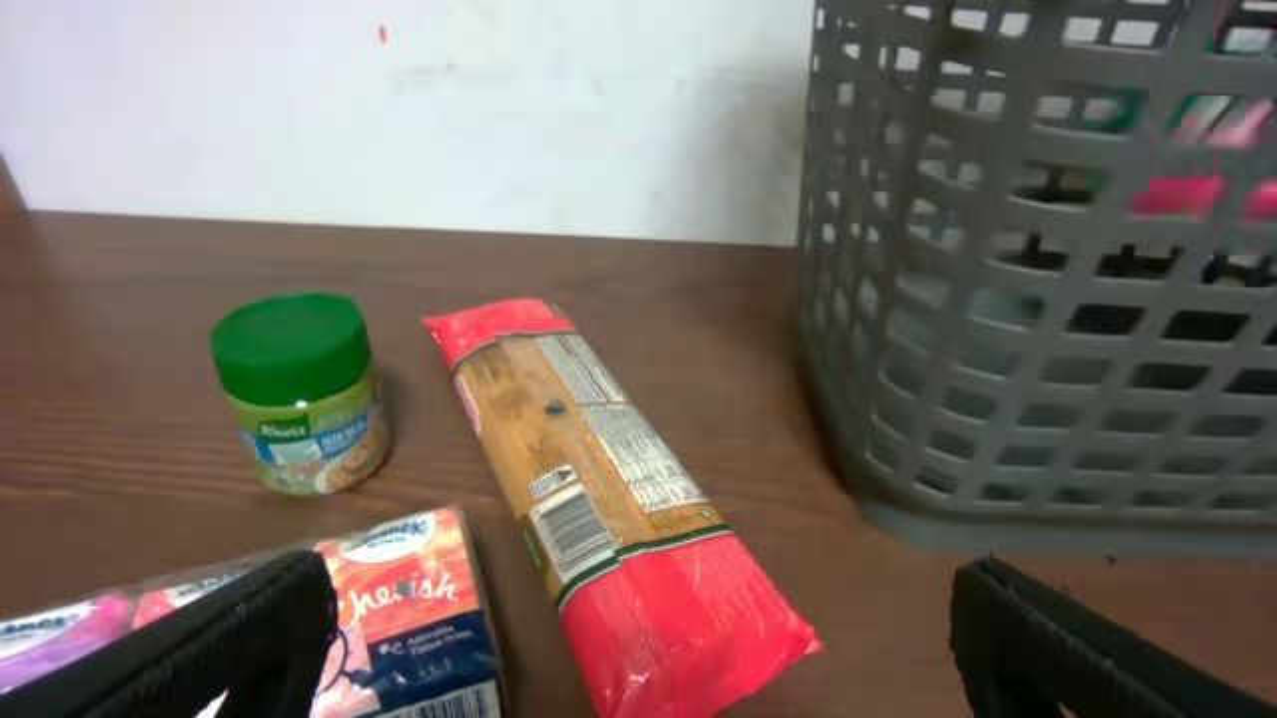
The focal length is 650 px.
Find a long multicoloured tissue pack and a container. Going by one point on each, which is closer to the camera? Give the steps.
Long multicoloured tissue pack: pixel (414, 661), depth ~ 20.1 cm
Container: pixel (290, 340), depth ~ 29.1 cm
Comparison: 20.1 < 29.1
Closer to the camera: long multicoloured tissue pack
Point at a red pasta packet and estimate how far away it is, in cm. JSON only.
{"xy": [685, 629], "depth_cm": 23.9}
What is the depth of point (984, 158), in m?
0.203
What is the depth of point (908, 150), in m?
0.231
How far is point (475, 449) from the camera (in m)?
0.359
